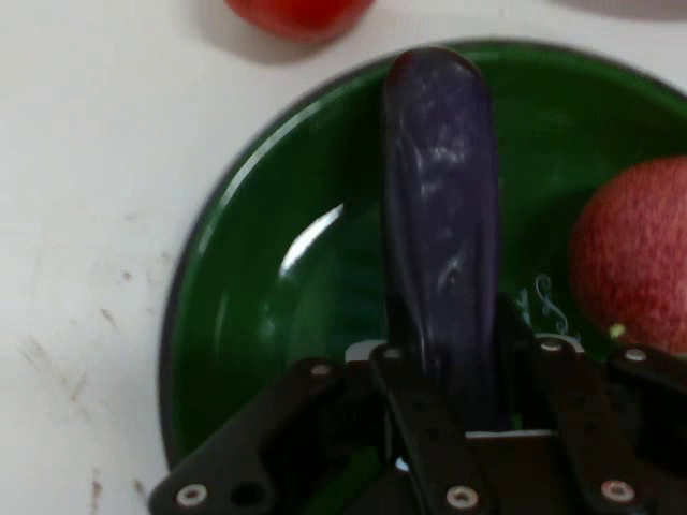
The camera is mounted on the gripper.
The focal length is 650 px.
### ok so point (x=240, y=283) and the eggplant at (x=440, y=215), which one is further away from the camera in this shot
point (x=240, y=283)

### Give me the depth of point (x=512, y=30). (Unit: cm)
approximately 26.6 centimeters

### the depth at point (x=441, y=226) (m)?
approximately 0.179 meters

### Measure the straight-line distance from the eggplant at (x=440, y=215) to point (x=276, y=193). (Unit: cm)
approximately 7.6 centimeters

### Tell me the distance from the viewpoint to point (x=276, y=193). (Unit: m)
approximately 0.234 meters

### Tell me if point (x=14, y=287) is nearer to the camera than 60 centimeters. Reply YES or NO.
YES

